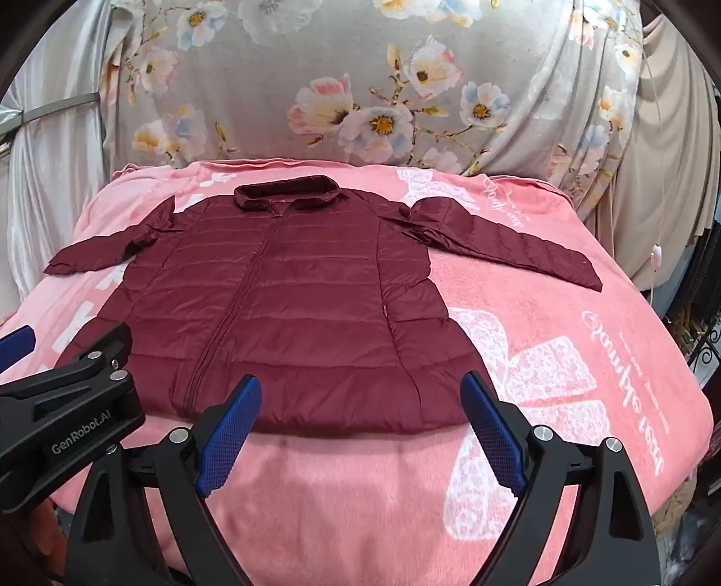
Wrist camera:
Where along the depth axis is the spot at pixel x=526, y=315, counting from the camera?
33.9 cm

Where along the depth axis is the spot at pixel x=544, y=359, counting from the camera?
28.2 cm

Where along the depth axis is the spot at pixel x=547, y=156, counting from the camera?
67.2 cm

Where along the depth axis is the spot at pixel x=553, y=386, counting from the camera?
25.3 cm

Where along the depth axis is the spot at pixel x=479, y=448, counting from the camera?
20.7 cm

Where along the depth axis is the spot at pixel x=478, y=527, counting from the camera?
15.2 cm

